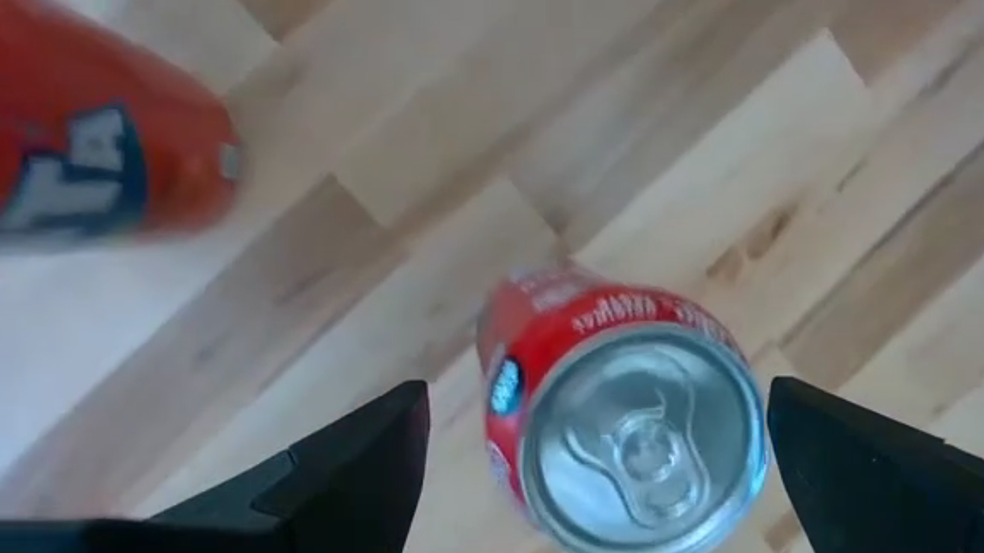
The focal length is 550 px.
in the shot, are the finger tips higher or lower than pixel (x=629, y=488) Higher
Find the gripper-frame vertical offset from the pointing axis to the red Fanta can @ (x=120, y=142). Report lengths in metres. Up 0.048 m
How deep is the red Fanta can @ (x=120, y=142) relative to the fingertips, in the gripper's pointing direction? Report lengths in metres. 0.044 m
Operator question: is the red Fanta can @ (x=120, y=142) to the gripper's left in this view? Yes
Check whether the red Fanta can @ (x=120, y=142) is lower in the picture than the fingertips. No
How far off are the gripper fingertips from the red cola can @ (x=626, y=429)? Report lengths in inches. 0.4 in
